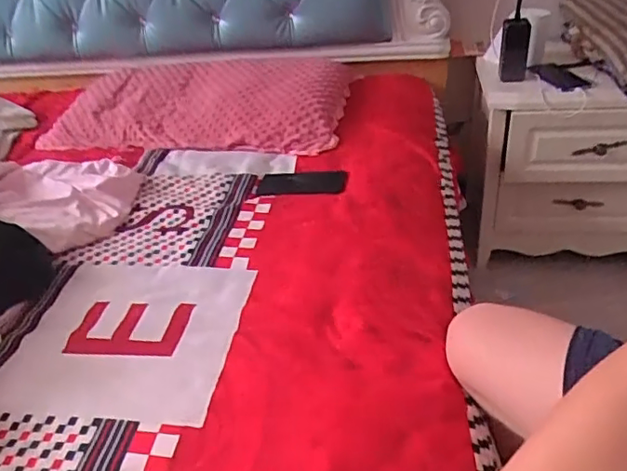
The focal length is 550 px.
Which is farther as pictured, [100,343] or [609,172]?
[609,172]

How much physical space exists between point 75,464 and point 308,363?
27.4cm

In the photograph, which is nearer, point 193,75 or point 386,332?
point 386,332

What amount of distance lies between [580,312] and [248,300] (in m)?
0.971

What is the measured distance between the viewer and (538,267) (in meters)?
1.428

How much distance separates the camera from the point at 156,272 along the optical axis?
88.6cm

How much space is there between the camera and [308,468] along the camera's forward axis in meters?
0.555

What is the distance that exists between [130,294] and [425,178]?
556 mm

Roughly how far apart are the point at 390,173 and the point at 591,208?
632mm

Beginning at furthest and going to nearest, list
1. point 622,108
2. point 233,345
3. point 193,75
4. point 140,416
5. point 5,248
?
point 193,75
point 622,108
point 5,248
point 233,345
point 140,416

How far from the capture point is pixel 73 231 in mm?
966

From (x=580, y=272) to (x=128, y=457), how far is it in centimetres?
120.3

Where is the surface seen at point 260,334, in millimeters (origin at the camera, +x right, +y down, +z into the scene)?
(-70, 129, 724)

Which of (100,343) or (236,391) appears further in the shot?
(100,343)

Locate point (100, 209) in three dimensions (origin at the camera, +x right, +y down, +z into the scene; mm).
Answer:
(-393, -47, 1019)

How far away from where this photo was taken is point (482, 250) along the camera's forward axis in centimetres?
146.3

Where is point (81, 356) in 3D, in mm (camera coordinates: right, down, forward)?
(-305, 158, 727)

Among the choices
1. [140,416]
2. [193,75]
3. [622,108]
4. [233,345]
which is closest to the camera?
[140,416]

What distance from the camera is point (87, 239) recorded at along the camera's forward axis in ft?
3.168

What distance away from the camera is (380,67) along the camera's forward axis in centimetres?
138.6

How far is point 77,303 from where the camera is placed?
83.1 centimetres

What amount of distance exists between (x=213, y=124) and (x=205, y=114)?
0.150 feet

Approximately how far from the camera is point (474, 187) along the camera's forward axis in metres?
1.746
